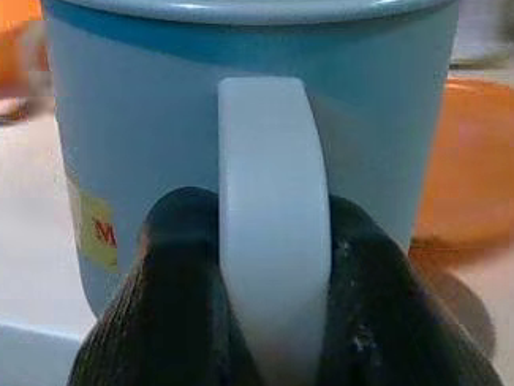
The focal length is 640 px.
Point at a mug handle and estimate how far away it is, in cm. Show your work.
Pixel: (274, 189)
Opposite edges: (220, 245), (329, 243)
Span in the image = √((329 − 220)² + (245 − 243)²) = 109 px
Physical span ≈ 1.2 cm
Distance = focal length × physical span / span in the image = 640 × 1.2 / 109 = 7.0 cm
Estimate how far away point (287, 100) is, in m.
0.091
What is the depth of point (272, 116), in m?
0.087
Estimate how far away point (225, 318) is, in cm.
6.2
